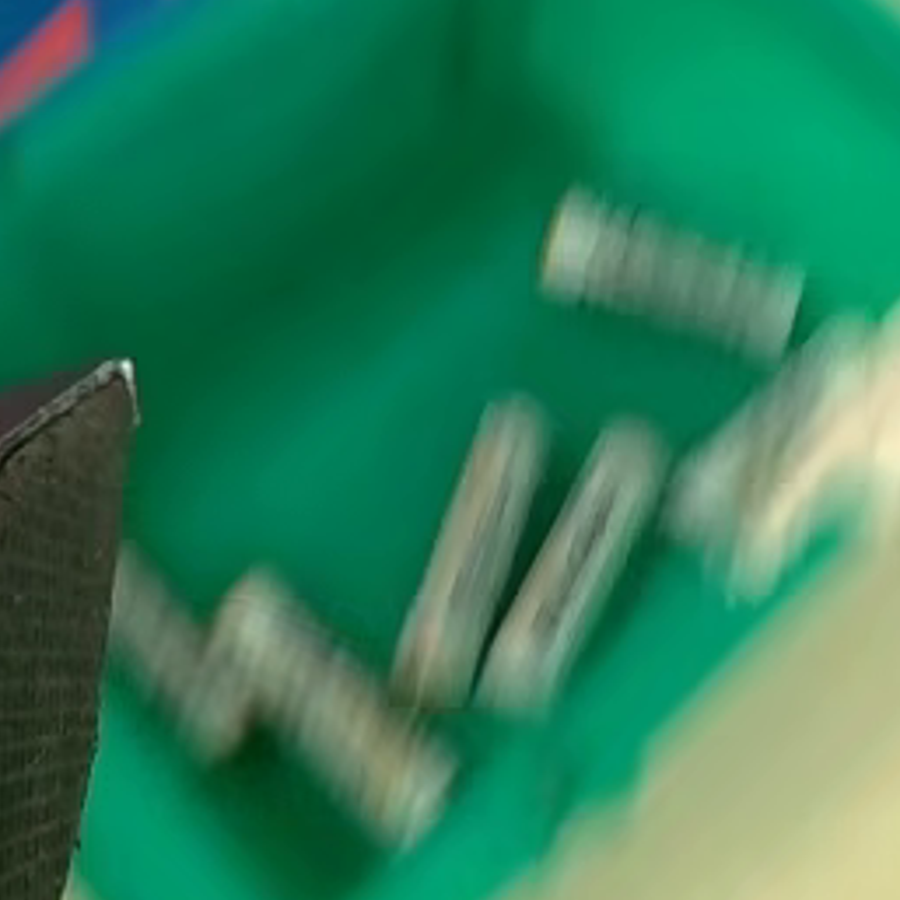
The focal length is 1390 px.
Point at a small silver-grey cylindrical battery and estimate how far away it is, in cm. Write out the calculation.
Position in the image: (467, 579)
Edge pixels: (422, 702), (526, 400)
Size in the image = √((526 − 422)² + (702 − 400)²) = 319 px
Real size ≈ 5.6 cm
Depth = focal length × real size / size in the image = 1390 × 5.6 / 319 = 24.4 cm
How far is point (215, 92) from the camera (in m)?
0.219
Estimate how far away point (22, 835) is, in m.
0.074
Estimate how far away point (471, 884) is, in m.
0.162
